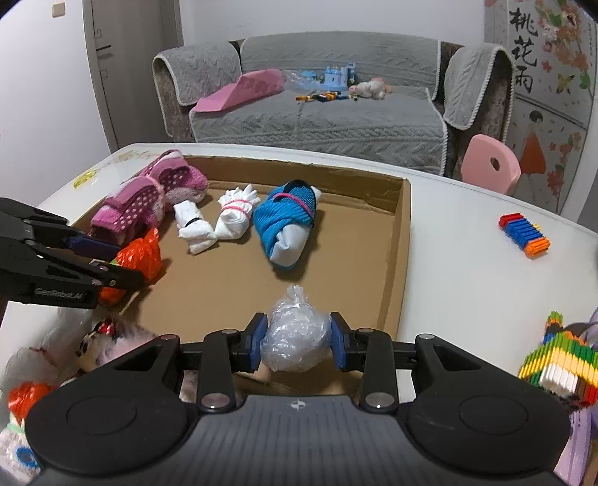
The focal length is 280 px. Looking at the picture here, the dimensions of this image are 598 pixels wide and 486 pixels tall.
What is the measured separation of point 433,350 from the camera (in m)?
0.08

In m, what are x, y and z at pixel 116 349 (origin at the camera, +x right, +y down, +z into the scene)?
(-0.116, 0.060, 0.143)

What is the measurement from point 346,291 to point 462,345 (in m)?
0.10

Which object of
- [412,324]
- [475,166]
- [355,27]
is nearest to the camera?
[412,324]

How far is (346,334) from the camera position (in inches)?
4.14

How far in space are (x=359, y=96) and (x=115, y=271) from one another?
1.21 metres

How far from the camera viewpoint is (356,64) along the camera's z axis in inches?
47.08

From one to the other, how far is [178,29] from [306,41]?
39.59 inches

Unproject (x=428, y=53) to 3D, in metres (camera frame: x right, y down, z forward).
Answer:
(0.660, -1.016, 1.017)

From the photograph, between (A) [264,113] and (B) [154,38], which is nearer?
(A) [264,113]

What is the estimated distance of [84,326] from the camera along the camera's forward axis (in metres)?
0.16

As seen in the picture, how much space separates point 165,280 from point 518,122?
1301 millimetres

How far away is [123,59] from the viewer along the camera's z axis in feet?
3.86

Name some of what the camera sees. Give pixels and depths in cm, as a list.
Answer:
- white worktop [467, 239]: 25.9 cm

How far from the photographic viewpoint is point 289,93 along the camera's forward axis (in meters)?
1.15

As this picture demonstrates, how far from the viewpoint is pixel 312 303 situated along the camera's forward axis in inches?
8.22

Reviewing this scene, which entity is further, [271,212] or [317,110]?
[317,110]

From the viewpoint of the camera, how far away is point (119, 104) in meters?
1.30
